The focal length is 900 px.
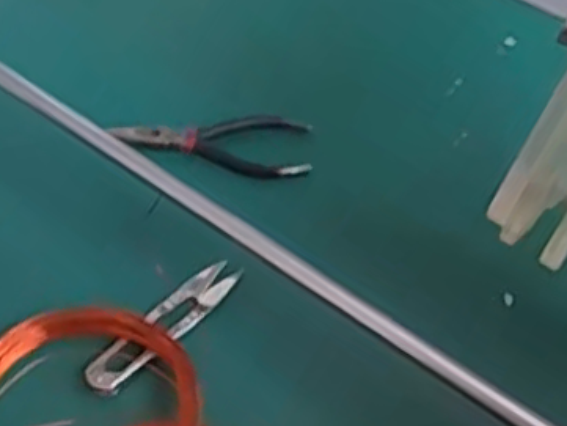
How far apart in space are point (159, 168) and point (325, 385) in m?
0.169

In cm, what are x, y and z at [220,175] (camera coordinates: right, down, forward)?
(-4.0, -2.3, 55.0)

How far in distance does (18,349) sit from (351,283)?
7.73 inches

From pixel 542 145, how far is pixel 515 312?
0.459 feet

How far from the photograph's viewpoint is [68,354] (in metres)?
0.440

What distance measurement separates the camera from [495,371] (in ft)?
1.617

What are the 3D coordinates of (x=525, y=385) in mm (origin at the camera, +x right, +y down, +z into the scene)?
(126, 90, 483)

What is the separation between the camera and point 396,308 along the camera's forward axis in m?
0.522

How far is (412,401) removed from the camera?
1.524ft

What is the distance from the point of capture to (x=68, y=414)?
424mm

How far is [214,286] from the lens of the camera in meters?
0.487

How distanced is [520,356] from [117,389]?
21.4 cm

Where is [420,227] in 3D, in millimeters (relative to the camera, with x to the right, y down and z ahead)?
(79, 8, 535)

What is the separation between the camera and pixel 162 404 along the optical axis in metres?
0.438

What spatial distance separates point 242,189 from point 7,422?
204 millimetres

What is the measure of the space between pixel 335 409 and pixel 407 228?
130 mm

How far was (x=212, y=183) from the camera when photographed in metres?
0.547

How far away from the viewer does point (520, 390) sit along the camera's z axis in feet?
1.582
